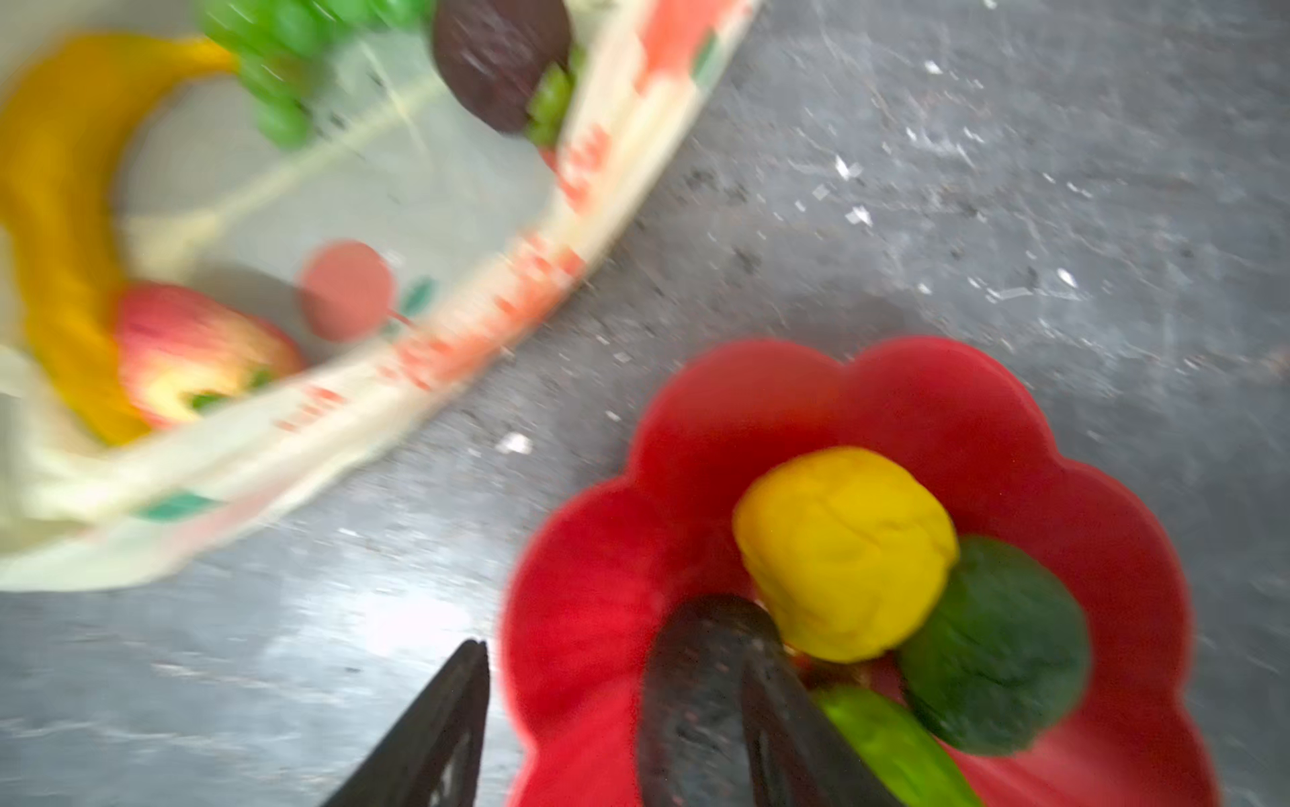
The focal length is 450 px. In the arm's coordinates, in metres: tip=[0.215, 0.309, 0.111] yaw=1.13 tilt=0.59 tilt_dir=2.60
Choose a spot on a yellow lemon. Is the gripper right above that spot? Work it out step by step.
Yellow lemon: at (845, 552)
Where the gripper would land: (599, 574)
Gap right in the image ≈ 0.079 m
Gap up in the image ≈ 0.012 m
Image right, in the arm's axes = (cos(yaw), sin(yaw)) = (cos(1.13), sin(1.13)) = (0.427, 0.904)
Image up, in the arm's axes = (-sin(yaw), cos(yaw)) = (-0.904, 0.427)
Move = gap right * image right + gap up * image up = 0.079 * (0.427, 0.904) + 0.012 * (-0.904, 0.427) = (0.023, 0.077) m
Target = tip + move = (0.215, 0.309) + (0.023, 0.077) = (0.238, 0.386) m
Length of the move = sqrt(0.023^2 + 0.077^2) = 0.080 m
Lined up (within 0.02 m)? 0.080 >= 0.02, so no
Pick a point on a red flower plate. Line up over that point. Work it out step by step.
Red flower plate: at (697, 433)
Where the gripper would land: (599, 574)
Gap right in the image ≈ 0.036 m
Gap up in the image ≈ 0.049 m
Image right, in the arm's axes = (cos(yaw), sin(yaw)) = (cos(1.13), sin(1.13)) = (0.427, 0.904)
Image up, in the arm's axes = (-sin(yaw), cos(yaw)) = (-0.904, 0.427)
Move = gap right * image right + gap up * image up = 0.036 * (0.427, 0.904) + 0.049 * (-0.904, 0.427) = (-0.029, 0.053) m
Target = tip + move = (0.215, 0.309) + (-0.029, 0.053) = (0.186, 0.362) m
Length of the move = sqrt((-0.029)^2 + 0.053^2) = 0.060 m
Lined up already (within 0.02 m)? 0.060 >= 0.02, so no
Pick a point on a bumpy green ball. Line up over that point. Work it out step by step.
Bumpy green ball: at (997, 650)
Where the gripper would land: (599, 574)
Gap right in the image ≈ 0.137 m
Gap up in the image ≈ -0.021 m
Image right, in the arm's axes = (cos(yaw), sin(yaw)) = (cos(1.13), sin(1.13)) = (0.427, 0.904)
Image up, in the arm's axes = (-sin(yaw), cos(yaw)) = (-0.904, 0.427)
Move = gap right * image right + gap up * image up = 0.137 * (0.427, 0.904) + (-0.021) * (-0.904, 0.427) = (0.077, 0.115) m
Target = tip + move = (0.215, 0.309) + (0.077, 0.115) = (0.292, 0.424) m
Length of the move = sqrt(0.077^2 + 0.115^2) = 0.138 m
Lined up already (within 0.02 m)? 0.138 >= 0.02, so no
